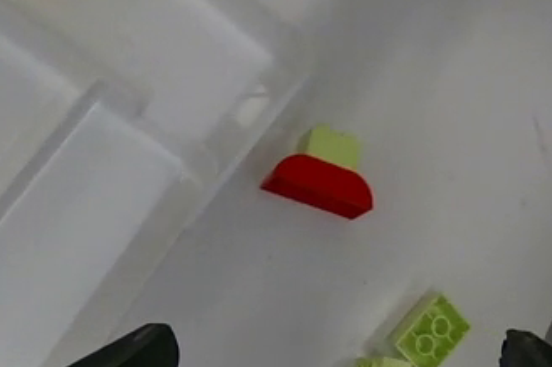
Which half of a non-mirrored copy of this photo contains the part of the white tray located at (7, 189), left or right?
1) left 2) right
-> 1) left
If you push the lime curved brick located at (429, 332) sideways from its right side, as seen from the camera, does it move away from the gripper or toward the gripper?
1) away from the gripper 2) toward the gripper
-> 2) toward the gripper
With the gripper at the image centre, which of its sides is more likely to bump the lime curved brick located at (429, 332), right or left?
1) left 2) right
-> 2) right
